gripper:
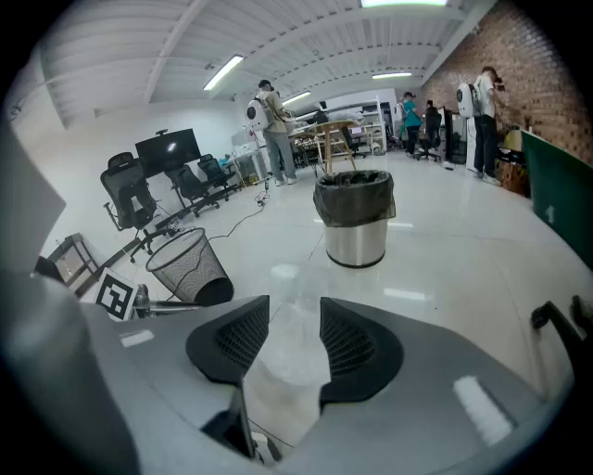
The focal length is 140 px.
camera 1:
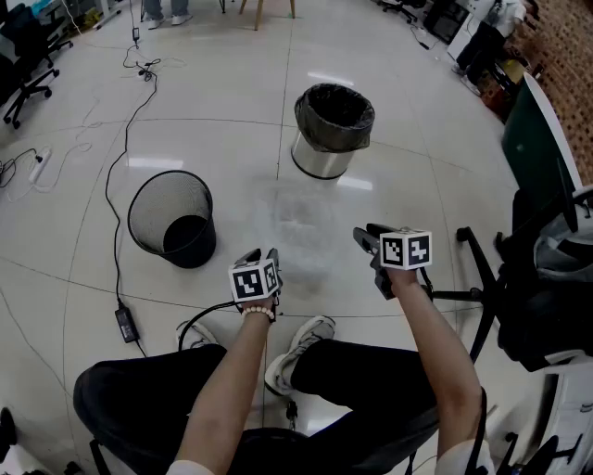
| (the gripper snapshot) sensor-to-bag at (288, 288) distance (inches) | 18.6 |
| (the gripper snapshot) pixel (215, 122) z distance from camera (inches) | 116.8 |
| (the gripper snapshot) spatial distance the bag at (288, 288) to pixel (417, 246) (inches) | 21.7 |
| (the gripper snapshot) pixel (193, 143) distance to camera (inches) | 89.6 |
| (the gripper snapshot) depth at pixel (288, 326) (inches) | 13.9 |
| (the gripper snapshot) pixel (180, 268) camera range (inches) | 13.5 |
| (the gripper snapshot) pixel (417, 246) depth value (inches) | 18.7 |
